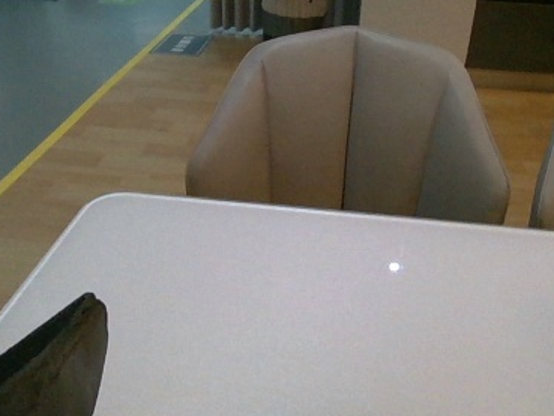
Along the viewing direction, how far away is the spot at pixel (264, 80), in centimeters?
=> 88.1 centimeters or so.
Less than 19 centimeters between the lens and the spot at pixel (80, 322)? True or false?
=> True.
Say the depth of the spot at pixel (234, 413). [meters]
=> 0.513 meters.
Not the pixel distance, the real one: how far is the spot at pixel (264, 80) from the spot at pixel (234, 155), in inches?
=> roughly 4.7 inches
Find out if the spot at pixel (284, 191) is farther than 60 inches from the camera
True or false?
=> False.
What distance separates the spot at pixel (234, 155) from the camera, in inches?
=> That's 34.6 inches.
